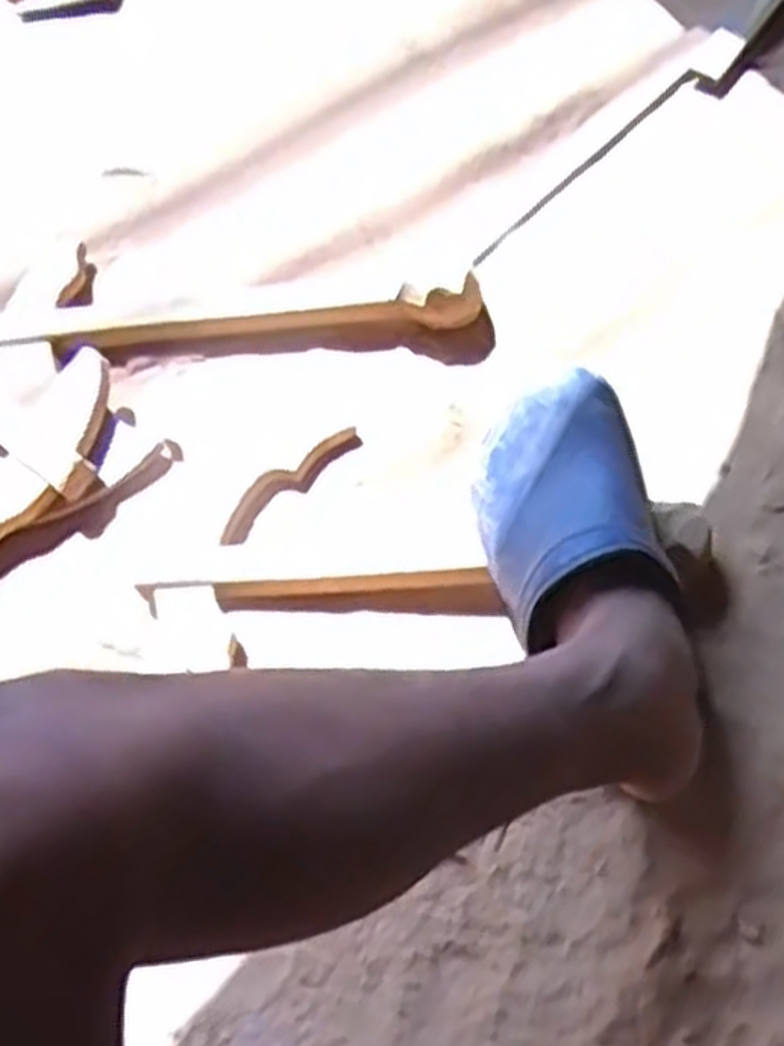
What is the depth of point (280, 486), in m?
0.833
